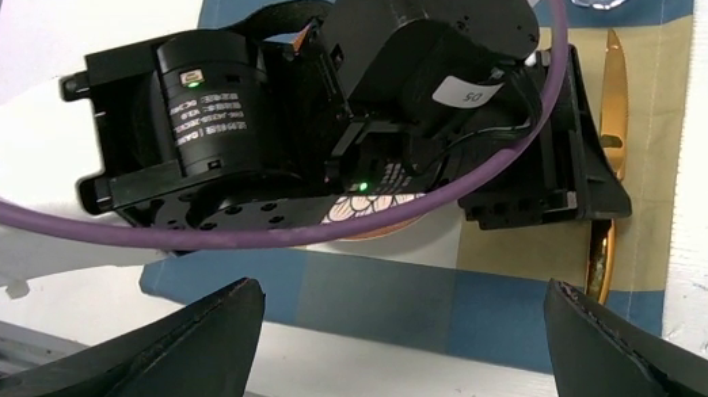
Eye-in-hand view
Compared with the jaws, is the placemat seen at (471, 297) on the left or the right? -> right
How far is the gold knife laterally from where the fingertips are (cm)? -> 14.4 right
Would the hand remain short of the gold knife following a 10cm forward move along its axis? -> yes
